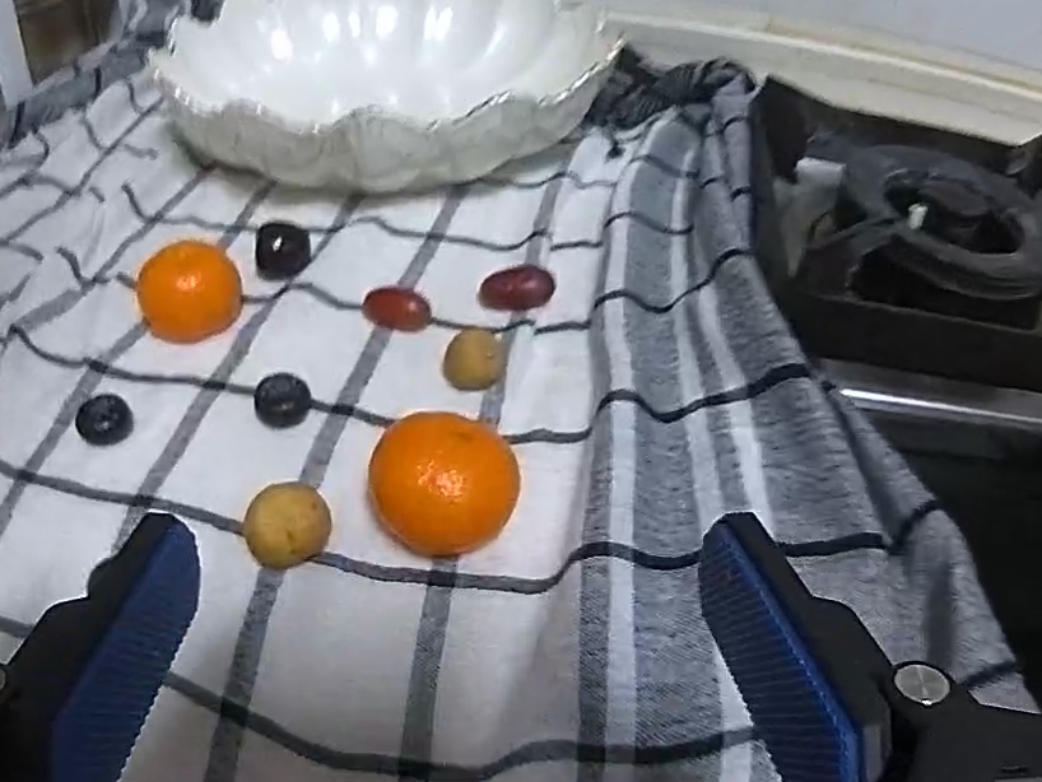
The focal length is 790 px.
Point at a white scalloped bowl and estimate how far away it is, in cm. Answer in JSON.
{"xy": [385, 83], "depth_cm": 53.8}
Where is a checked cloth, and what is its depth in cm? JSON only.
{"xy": [437, 725], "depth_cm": 19.3}
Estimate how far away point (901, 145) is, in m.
0.36
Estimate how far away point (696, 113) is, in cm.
47.2
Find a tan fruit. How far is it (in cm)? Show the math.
Pixel: (288, 525)
Edge pixels: (261, 491), (312, 559)
Size in pixels = √((312 − 261)² + (559 − 491)²) = 85 px
Physical size ≈ 2.6 cm
Depth = focal length × physical size ÷ size in pixels = 790 × 2.6 ÷ 85 = 24.2 cm
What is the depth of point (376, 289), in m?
0.33
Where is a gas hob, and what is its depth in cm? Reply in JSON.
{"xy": [971, 256], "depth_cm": 28.5}
